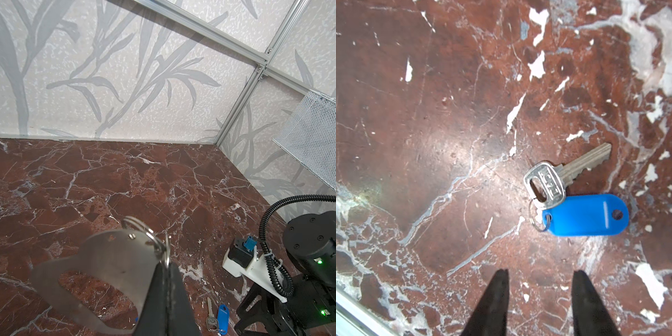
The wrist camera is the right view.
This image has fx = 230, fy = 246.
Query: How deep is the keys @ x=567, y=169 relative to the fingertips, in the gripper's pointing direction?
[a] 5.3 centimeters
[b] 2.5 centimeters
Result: a
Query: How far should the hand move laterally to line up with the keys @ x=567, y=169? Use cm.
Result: 1.9 centimeters right
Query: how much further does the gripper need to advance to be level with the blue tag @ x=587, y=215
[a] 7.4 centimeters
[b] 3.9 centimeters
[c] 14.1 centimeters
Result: b
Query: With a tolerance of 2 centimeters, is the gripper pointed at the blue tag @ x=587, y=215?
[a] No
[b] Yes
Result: a
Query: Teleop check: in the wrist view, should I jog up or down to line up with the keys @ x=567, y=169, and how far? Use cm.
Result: 1.7 centimeters up
